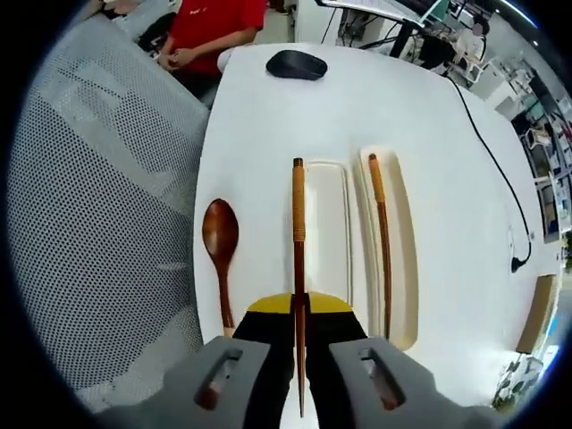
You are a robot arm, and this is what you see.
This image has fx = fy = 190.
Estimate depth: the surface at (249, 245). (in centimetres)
19.0 cm
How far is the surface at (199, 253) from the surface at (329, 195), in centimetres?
15.7 cm
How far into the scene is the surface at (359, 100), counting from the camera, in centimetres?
25.1 cm
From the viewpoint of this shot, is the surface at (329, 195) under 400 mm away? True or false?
true
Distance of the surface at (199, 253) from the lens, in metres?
0.184 m
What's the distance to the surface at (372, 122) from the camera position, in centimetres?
24.0 cm
